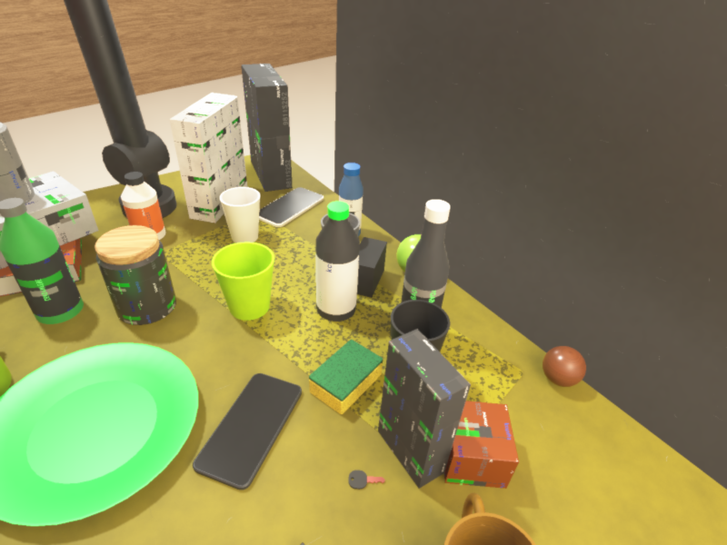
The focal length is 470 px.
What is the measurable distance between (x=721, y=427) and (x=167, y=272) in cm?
89.1

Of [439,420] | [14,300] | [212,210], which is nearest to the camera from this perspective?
[439,420]

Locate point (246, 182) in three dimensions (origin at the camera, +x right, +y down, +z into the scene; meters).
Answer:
(-0.266, -0.206, 1.070)

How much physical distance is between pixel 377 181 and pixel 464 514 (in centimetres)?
93.5

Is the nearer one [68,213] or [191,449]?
[191,449]

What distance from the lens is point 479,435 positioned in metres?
0.53

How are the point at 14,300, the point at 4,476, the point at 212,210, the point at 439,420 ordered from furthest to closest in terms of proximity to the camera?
the point at 212,210 → the point at 14,300 → the point at 4,476 → the point at 439,420

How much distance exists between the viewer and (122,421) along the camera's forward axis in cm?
58.4

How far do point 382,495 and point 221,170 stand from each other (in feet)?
2.25

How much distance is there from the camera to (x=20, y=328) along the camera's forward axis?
0.70 meters

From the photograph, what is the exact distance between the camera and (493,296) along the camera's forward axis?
1049 millimetres

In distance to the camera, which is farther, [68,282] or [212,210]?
[212,210]

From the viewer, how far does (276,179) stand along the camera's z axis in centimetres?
106.2

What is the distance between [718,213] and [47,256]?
929 mm

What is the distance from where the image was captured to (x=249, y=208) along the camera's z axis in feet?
2.79

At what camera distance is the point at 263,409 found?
0.60 meters

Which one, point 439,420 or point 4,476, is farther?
point 4,476

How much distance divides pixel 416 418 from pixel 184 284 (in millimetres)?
493

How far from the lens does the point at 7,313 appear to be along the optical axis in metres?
0.72

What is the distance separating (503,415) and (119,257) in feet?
1.77

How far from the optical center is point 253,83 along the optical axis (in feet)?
3.11

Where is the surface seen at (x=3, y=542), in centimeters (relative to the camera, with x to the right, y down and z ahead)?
(-36.3, 27.3, 47.3)

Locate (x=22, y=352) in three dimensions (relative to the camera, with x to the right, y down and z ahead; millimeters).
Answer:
(-484, 114, 665)
